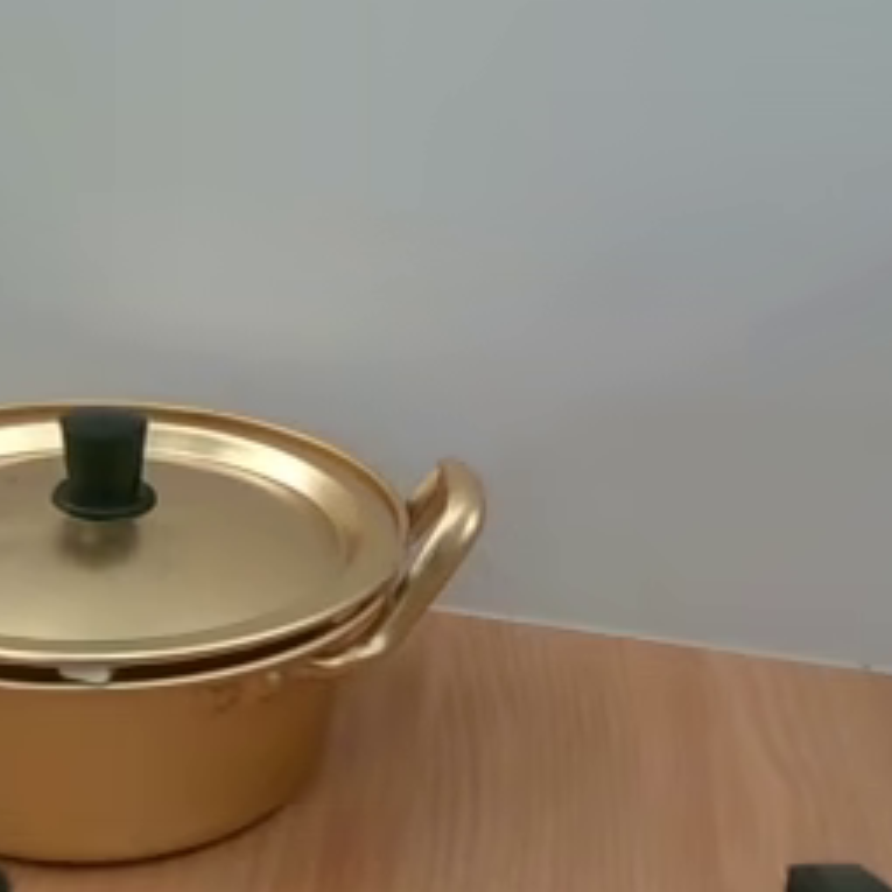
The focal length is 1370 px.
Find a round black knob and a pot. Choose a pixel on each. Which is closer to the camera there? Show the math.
Round black knob: at (99, 487), depth: about 37.3 cm
Pot: at (92, 617), depth: about 33.3 cm
Depths: 33.3 < 37.3
Closer to the camera: pot
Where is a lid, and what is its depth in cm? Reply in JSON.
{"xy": [29, 533], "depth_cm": 36.7}
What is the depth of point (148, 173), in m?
0.449
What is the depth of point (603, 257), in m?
0.453
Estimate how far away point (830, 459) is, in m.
0.480
